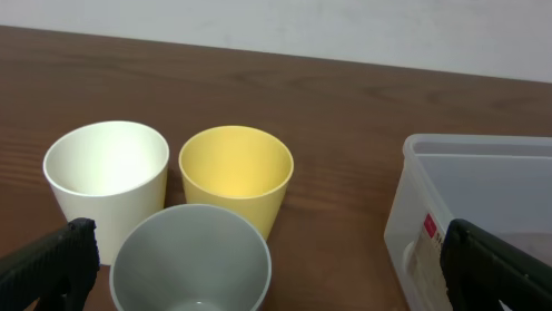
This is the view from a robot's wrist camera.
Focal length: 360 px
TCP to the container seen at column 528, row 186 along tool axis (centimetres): 16.6
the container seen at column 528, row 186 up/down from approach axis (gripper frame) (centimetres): 11.2 down
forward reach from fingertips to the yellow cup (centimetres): 17.1
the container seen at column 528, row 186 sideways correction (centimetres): 21.5 right
